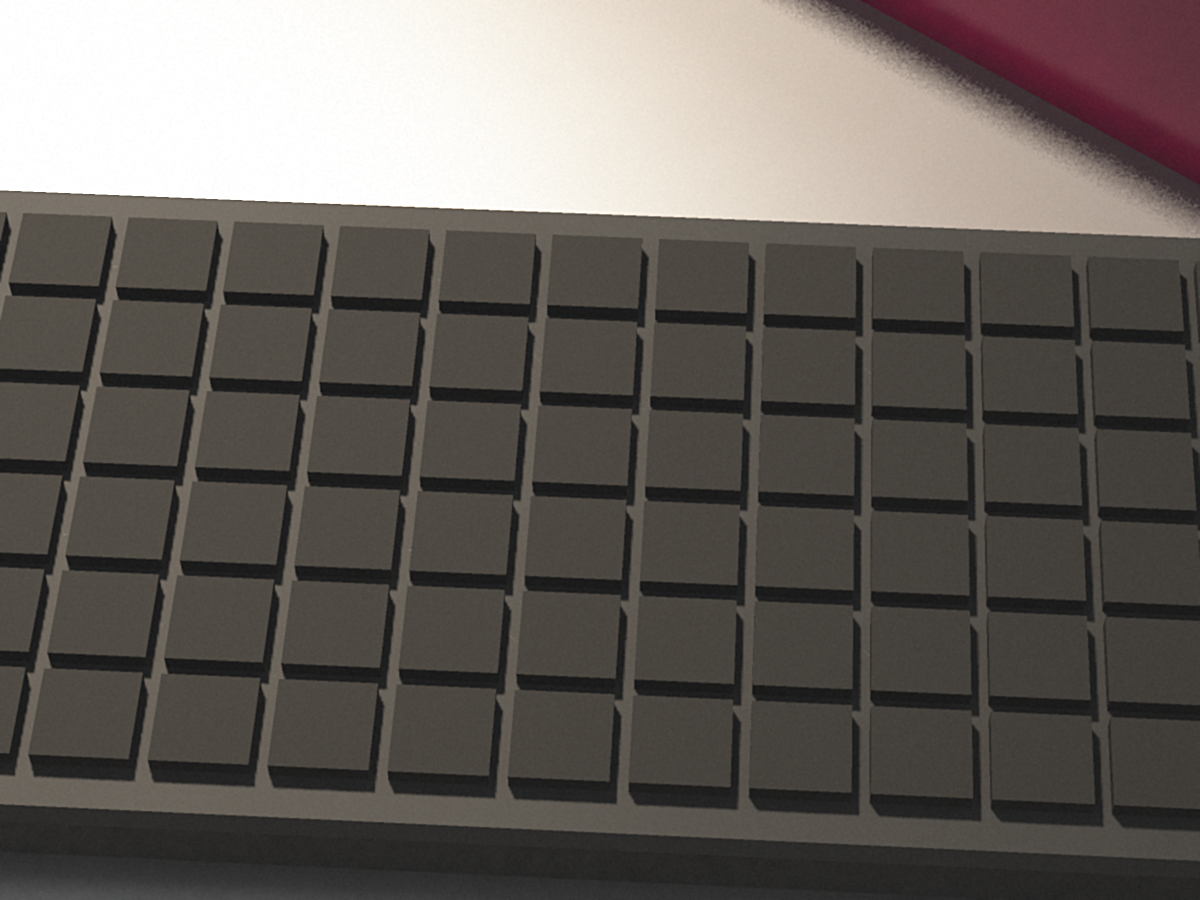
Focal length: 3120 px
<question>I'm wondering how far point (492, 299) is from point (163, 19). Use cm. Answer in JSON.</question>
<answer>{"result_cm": 10.8}</answer>
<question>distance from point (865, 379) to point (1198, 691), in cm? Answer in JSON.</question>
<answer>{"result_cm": 8.2}</answer>
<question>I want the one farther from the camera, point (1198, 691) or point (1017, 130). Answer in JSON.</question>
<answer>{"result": "point (1017, 130)"}</answer>
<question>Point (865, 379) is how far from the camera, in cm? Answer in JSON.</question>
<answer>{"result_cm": 54.1}</answer>
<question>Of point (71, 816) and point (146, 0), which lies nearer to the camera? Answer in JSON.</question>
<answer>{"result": "point (71, 816)"}</answer>
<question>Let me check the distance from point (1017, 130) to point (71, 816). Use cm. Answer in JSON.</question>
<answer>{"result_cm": 22.5}</answer>
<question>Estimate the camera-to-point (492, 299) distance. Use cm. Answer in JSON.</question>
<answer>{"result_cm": 54.7}</answer>
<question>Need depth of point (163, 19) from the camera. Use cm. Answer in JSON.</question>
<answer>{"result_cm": 61.0}</answer>
